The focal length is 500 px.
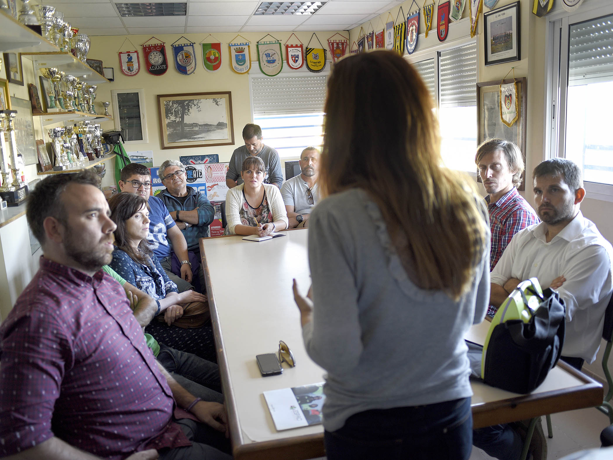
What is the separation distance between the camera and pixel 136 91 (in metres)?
6.12

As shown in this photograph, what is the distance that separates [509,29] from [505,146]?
128 cm

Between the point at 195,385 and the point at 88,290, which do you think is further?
the point at 195,385

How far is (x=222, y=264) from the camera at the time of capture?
2887mm

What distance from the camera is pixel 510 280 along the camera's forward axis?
2287mm

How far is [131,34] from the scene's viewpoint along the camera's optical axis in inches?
233

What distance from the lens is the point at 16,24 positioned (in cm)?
198

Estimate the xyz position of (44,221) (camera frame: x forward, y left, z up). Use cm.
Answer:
(138, 73, 2)

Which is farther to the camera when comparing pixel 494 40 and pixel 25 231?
pixel 494 40

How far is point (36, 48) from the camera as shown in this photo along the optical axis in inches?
113

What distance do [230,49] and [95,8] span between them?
1.93 meters

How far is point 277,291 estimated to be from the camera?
2314 millimetres

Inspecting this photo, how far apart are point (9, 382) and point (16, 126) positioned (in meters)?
2.32

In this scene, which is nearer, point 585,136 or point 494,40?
point 585,136

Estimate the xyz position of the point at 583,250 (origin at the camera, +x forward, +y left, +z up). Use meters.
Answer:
(1.94, -1.08, -0.08)

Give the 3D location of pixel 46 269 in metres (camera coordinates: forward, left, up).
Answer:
(1.33, 0.70, -0.10)

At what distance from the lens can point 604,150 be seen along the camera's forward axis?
115 inches

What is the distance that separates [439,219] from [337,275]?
0.21 metres

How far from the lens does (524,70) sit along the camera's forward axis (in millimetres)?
3385

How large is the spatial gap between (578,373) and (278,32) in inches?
228

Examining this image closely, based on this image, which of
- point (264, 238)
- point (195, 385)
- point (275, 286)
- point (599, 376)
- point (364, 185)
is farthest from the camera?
point (264, 238)

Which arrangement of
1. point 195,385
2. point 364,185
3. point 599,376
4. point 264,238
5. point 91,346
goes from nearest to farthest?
point 364,185, point 91,346, point 195,385, point 599,376, point 264,238

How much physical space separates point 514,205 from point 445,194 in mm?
1864
